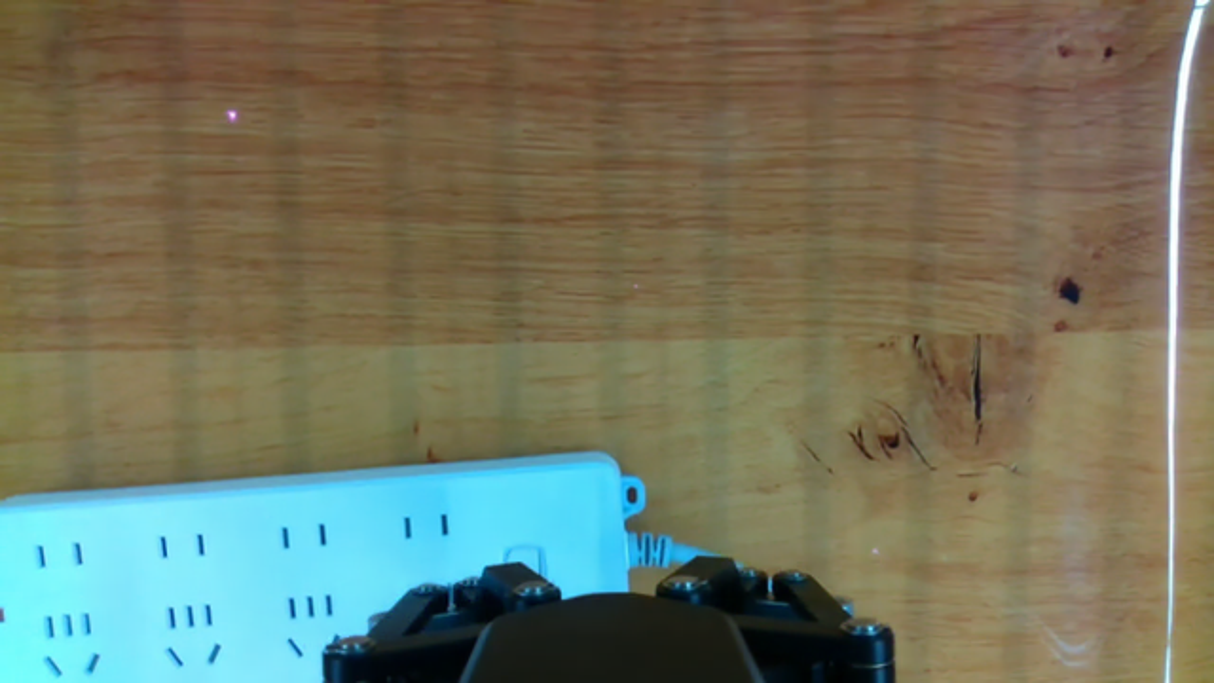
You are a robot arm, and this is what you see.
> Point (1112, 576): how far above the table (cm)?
Its height is 0.0 cm.
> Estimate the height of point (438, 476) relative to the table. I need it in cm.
It's 2.7 cm up.
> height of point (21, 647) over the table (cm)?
It's 3.0 cm up.
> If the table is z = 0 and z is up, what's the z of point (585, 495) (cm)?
It's 2.7 cm up.
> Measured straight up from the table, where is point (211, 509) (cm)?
It's 2.8 cm up.
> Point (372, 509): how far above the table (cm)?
It's 2.8 cm up.
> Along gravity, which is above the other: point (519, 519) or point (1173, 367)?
Point (519, 519) is higher.
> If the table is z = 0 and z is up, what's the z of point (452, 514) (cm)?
Its height is 2.8 cm.
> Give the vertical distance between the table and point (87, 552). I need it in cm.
It's 2.9 cm up.
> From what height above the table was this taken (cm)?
The camera is at 32.9 cm.
